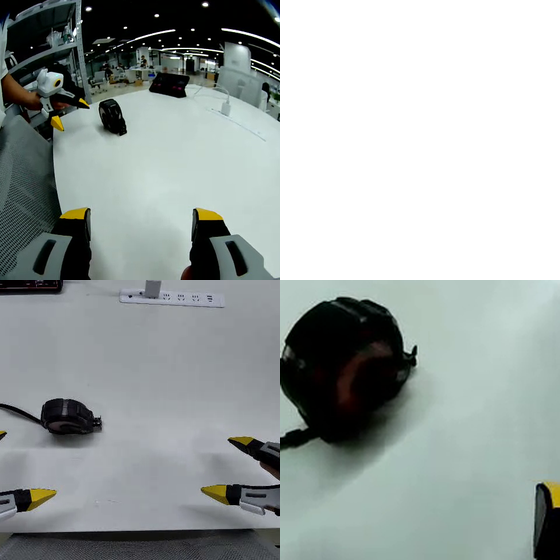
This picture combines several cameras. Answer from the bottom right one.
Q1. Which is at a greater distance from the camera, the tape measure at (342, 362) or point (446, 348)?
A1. Point (446, 348) is further.

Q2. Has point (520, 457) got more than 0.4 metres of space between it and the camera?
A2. no

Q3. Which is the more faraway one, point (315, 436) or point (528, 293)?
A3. That's point (528, 293).

